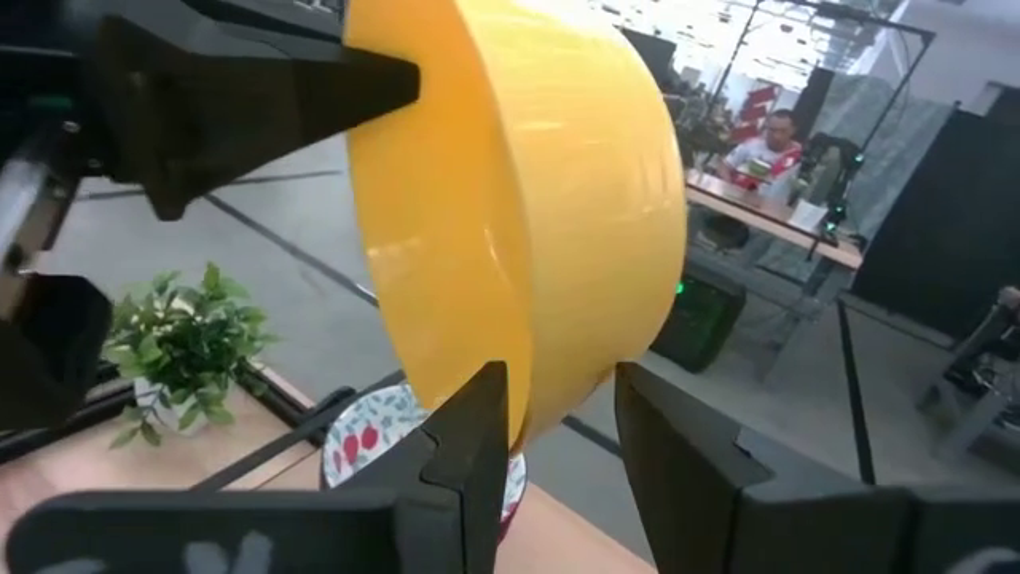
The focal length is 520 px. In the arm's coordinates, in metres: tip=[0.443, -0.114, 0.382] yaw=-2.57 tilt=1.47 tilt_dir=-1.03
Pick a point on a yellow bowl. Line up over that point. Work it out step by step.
Yellow bowl: pixel (518, 182)
Where the gripper would land: (563, 378)
Error right in the picture ≈ -0.023 m
Error up in the picture ≈ -0.008 m (measured parallel to the ground, though from here the point appears above the landing spot)
Picture right, in the arm's axes = (cos(yaw), sin(yaw)) = (cos(-2.57), sin(-2.57)) = (-0.841, -0.541)
Picture up, in the arm's axes = (-sin(yaw), cos(yaw)) = (0.541, -0.841)
Move = error right × picture right + error up × picture up = -0.023 × (-0.841, -0.541) + (-0.008) × (0.541, -0.841) = (0.015, 0.019) m
Goal = tip + move = (0.443, -0.114) + (0.015, 0.019) = (0.458, -0.095) m
Length of the move = √(0.015² + 0.019²) = 0.024 m
Lined up to begin with (within 0.02 m)? 0.024 ≥ 0.02, so no
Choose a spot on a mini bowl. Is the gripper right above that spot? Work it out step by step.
Mini bowl: pixel (384, 413)
Where the gripper would land: (563, 378)
Error right in the picture ≈ -0.040 m
Error up in the picture ≈ 0.178 m (measured parallel to the ground, though from here the point appears below the landing spot)
Picture right, in the arm's axes = (cos(yaw), sin(yaw)) = (cos(-2.57), sin(-2.57)) = (-0.841, -0.541)
Picture up, in the arm's axes = (-sin(yaw), cos(yaw)) = (0.541, -0.841)
Move = error right × picture right + error up × picture up = -0.040 × (-0.841, -0.541) + 0.178 × (0.541, -0.841) = (0.130, -0.128) m
Goal = tip + move = (0.443, -0.114) + (0.130, -0.128) = (0.573, -0.242) m
Length of the move = √(0.130² + (-0.128)²) = 0.182 m
Lined up (within 0.02 m)? 0.182 ≥ 0.02, so no
